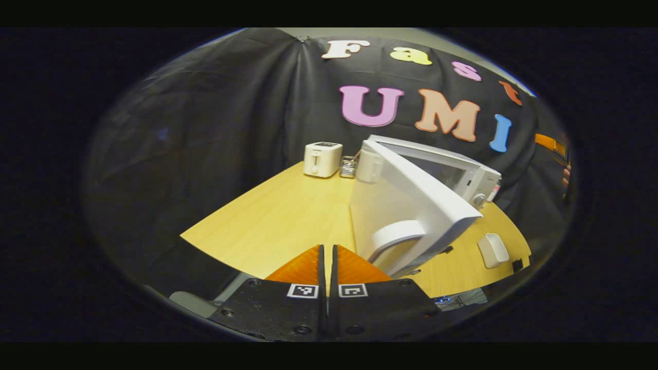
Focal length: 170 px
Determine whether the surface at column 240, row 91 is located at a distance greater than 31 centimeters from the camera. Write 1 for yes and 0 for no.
1
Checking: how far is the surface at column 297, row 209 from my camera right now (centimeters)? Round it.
Its depth is about 45 centimeters.
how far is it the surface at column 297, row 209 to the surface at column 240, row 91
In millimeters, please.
They're about 637 millimeters apart.
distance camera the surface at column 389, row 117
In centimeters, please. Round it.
I'd estimate 69 centimeters.
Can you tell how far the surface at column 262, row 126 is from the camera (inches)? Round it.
Somewhere near 28 inches.
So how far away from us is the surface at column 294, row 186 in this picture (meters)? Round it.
About 0.59 meters from the camera.
